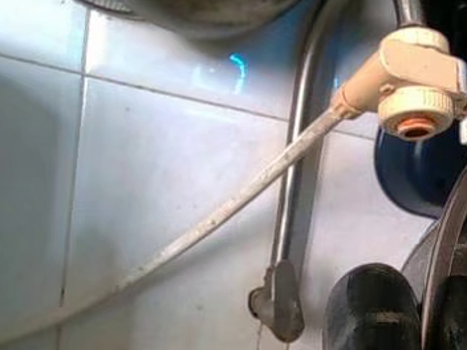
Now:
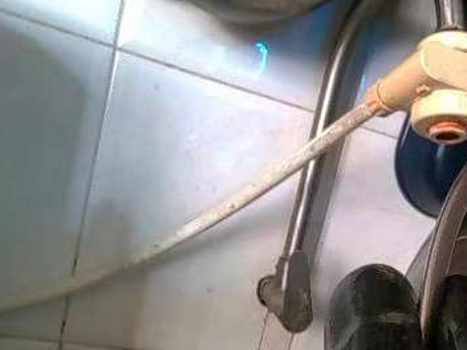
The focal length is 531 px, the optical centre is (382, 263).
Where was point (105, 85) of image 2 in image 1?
[77, 111]
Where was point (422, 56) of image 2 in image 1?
[382, 55]
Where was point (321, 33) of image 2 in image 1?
[288, 42]
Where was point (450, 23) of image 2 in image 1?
[409, 20]
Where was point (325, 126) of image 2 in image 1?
[299, 134]
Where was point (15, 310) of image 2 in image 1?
[6, 345]
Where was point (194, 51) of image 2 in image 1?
[162, 70]
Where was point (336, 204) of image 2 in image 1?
[319, 211]
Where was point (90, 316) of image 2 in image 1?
[83, 343]
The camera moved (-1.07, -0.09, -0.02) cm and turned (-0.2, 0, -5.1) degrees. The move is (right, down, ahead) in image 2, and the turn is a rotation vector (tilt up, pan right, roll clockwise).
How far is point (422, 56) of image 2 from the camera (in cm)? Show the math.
In image 1: (382, 55)
Lens distortion: small
Without the rotation = (382, 55) rotated by (0.2, 0, 5.1) degrees = (401, 54)
Disparity in x = 401 − 422 = -21 px
Pixels from centre = 401 − 382 = 19 px
Depth = (focal length × move right − pixels from centre × move ahead) ÷ disparity = (531 × (-1.07) − 19 × (-0.02)) ÷ (-21) = (-568.17 − (-0.38)) ÷ (-21) = -567.79 ÷ (-21) = 27.0 cm
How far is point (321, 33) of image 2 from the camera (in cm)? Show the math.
In image 1: (288, 42)
Lens distortion: small
Without the rotation = (288, 42) rotated by (0.2, 0, 5.1) degrees = (308, 32)
Disparity in x = 308 − 321 = -13 px
Pixels from centre = 308 − 382 = -74 px
Depth = (focal length × move right − pixels from centre × move ahead) ÷ disparity = (531 × (-1.07) − (-74) × (-0.02)) ÷ (-13) = (-568.17 − 1.48) ÷ (-13) = -569.65 ÷ (-13) = 43.8 cm
